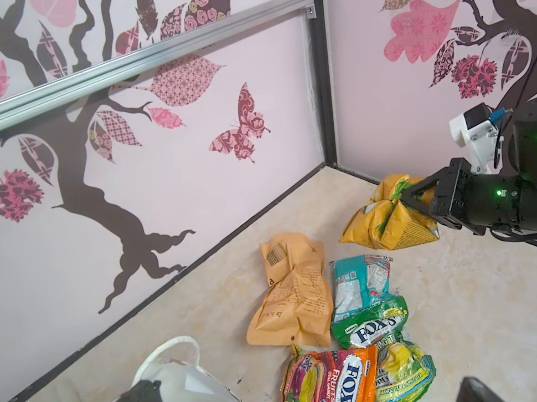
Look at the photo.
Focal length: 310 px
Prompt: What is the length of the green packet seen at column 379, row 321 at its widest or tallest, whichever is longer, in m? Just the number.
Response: 0.129

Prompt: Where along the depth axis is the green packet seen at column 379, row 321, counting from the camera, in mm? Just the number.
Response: 507

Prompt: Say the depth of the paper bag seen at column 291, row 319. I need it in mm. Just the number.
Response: 544

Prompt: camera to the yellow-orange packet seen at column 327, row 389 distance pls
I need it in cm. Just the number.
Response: 45.1

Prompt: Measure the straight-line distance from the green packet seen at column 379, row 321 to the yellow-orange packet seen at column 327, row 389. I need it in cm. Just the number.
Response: 13.1

